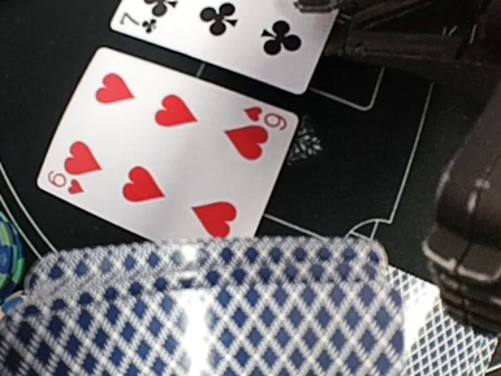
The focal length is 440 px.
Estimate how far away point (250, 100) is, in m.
0.16
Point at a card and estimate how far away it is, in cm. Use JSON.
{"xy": [158, 150], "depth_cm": 16.0}
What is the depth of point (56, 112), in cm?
16.8
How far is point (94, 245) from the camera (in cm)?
15.7
